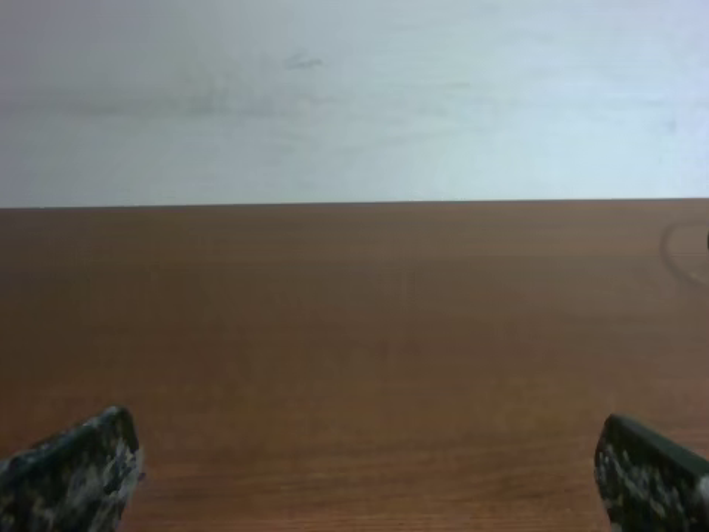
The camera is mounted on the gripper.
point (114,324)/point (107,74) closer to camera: point (114,324)
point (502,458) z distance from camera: 28.5cm
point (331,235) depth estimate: 54.6cm
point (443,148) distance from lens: 59.2cm
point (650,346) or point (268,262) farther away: point (268,262)
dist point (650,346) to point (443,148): 33.1cm
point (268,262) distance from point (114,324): 15.1cm
